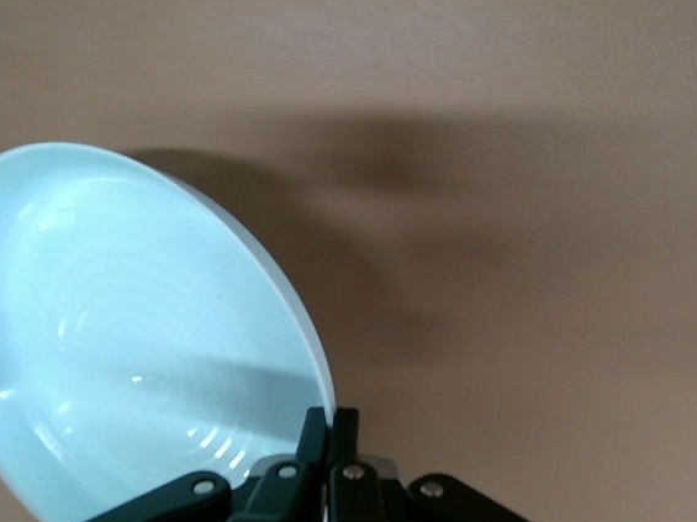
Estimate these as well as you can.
- Quick one: depth of the plate seen at (117, 336), in cm? Answer in JSON.
- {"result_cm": 19.6}
- Quick one: depth of the point at (413, 158), in cm? Answer in JSON.
- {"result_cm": 20.7}
- Quick one: depth of the point at (101, 195), in cm? Answer in JSON.
- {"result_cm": 17.6}
